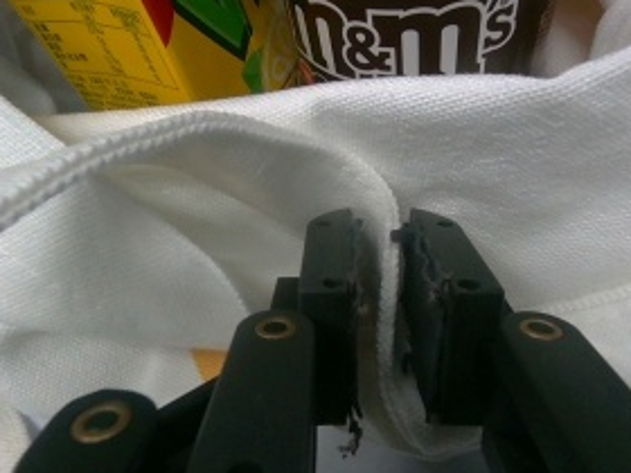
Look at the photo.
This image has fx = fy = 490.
Camera-wise, pixel (32,104) or pixel (393,449), which is closer?
=> pixel (393,449)
Depth order question: does pixel (138,75) come after pixel (618,300) going away from the camera? Reply YES or NO.
=> YES
Pixel (467,336) is how far from pixel (136,41) (millimetres)? Just the number.
=> 90
